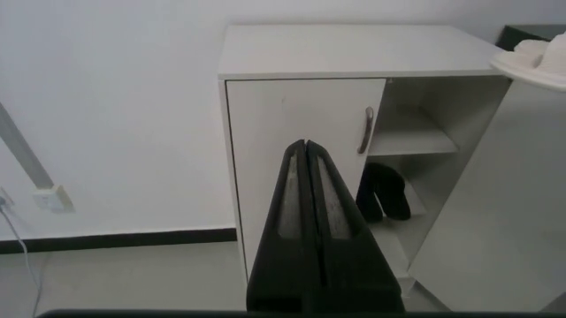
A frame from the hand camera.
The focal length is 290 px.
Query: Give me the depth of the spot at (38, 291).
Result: The camera is 0.972 metres from the spot at (38, 291).
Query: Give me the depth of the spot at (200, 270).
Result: The camera is 1.037 metres from the spot at (200, 270).
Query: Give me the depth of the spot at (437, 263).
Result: The camera is 0.793 metres from the spot at (437, 263).
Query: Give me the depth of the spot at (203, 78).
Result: The camera is 0.726 metres from the spot at (203, 78).
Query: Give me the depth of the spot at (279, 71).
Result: The camera is 0.425 metres from the spot at (279, 71).
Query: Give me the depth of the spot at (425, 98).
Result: The camera is 0.802 metres from the spot at (425, 98).
